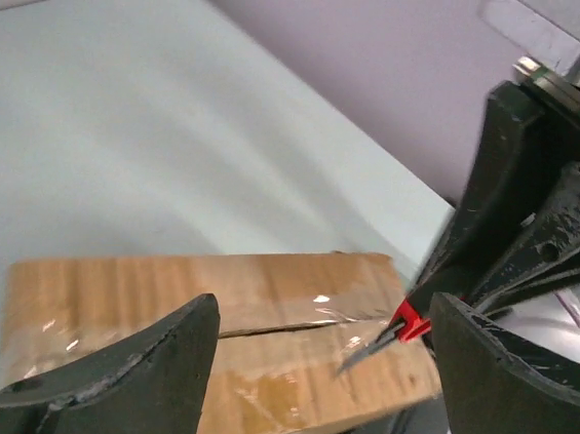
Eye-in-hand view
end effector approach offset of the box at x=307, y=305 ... 0.10 m
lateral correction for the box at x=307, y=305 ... left
